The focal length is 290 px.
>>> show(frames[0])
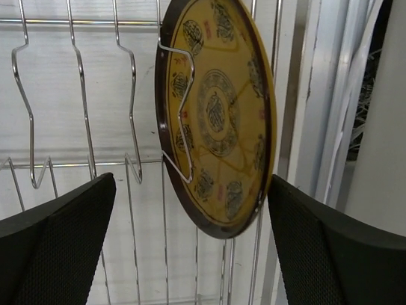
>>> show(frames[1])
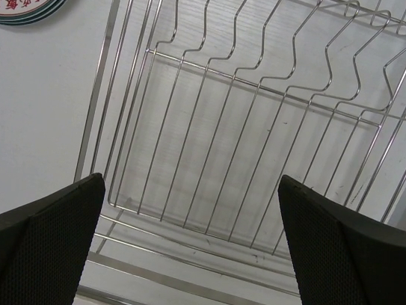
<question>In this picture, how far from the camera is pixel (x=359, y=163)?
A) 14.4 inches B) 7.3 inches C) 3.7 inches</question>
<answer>A</answer>
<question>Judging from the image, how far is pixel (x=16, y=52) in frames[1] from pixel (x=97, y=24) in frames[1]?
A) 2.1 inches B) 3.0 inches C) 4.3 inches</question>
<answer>C</answer>
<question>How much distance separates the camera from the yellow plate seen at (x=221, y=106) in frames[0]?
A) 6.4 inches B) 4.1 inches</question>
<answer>A</answer>
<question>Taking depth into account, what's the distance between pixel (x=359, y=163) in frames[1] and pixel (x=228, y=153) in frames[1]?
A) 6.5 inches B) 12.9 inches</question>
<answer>A</answer>
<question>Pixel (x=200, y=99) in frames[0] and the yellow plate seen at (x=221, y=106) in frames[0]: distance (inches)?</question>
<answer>1.0 inches</answer>
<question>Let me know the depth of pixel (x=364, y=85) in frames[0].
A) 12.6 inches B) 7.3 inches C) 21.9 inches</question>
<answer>A</answer>
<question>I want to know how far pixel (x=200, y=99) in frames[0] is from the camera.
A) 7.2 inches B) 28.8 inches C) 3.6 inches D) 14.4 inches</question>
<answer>A</answer>
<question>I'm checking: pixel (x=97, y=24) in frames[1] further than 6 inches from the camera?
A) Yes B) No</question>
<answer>A</answer>
